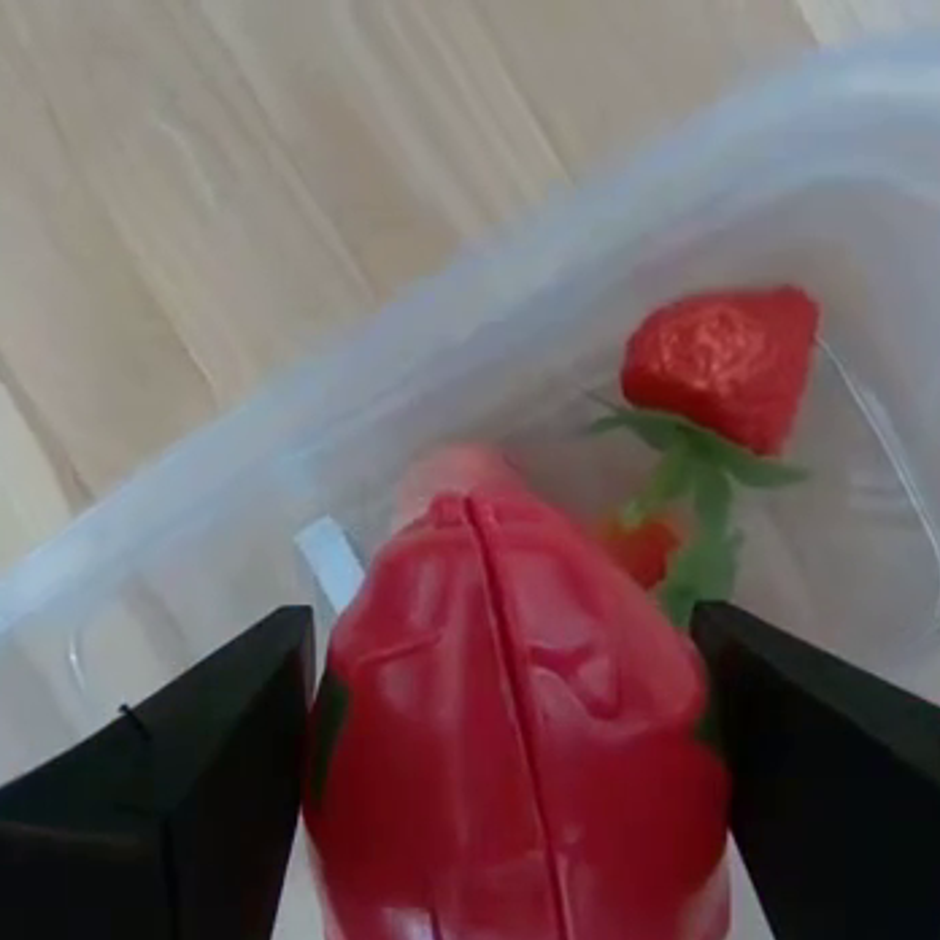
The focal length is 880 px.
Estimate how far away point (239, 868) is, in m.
0.075
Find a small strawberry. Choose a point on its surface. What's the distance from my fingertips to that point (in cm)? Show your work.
Where the fingertips would meet: pixel (501, 639), depth ≈ 10.9 cm
Small strawberry: pixel (714, 363), depth ≈ 14.0 cm
Forward = object depth - fingertip depth = 14.0 - 10.9 = 3.1 cm
Right of the fingertips ≈ 3.8 cm
Down from the fingertips ≈ -3.9 cm
Straight-line distance = √(forward² + right² + down²) = √(3.1² + 3.8² + (-3.9)²) = 6.3 cm
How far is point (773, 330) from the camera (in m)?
0.140
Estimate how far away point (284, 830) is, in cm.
8.8
